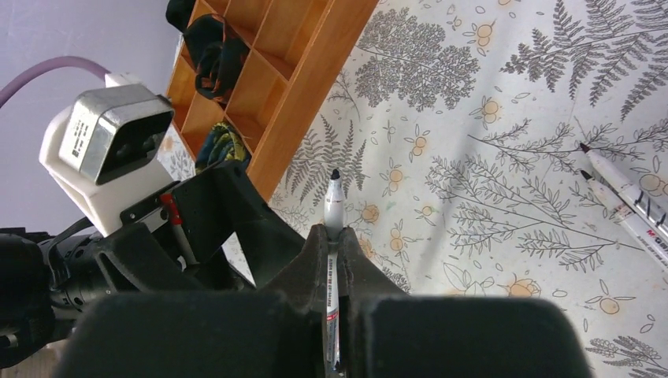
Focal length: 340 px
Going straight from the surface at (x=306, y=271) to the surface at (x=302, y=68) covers 26.9 cm.
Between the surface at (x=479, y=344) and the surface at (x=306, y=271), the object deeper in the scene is the surface at (x=306, y=271).
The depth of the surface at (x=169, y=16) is 50.2 cm.
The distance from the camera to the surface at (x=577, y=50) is 21.9 cm.
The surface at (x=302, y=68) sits 32.2 cm from the camera.
